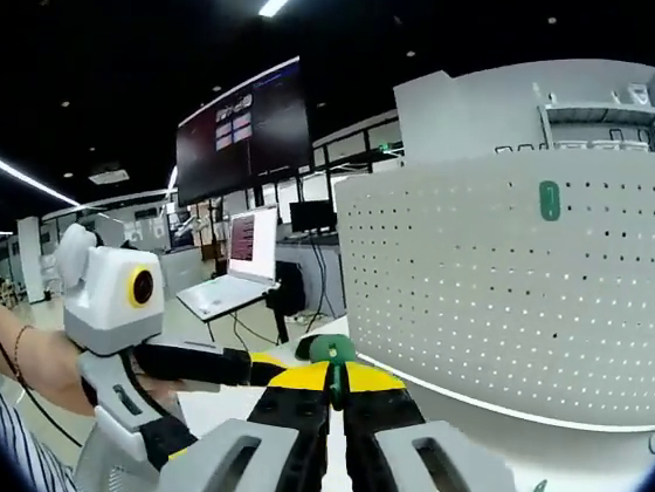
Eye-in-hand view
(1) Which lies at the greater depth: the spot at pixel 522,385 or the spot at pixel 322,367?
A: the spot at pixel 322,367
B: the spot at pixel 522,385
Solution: B
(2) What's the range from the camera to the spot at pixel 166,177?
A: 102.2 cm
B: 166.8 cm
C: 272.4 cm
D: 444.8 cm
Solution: D
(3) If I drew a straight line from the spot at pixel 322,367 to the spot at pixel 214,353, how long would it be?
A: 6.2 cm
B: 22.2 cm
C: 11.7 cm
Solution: C
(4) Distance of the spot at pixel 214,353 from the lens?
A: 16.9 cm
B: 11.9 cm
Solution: A
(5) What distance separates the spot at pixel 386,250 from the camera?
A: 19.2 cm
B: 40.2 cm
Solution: B
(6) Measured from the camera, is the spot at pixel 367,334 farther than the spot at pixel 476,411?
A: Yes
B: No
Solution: A
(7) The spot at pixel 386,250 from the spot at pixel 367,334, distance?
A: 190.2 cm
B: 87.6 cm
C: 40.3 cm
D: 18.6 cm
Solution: D
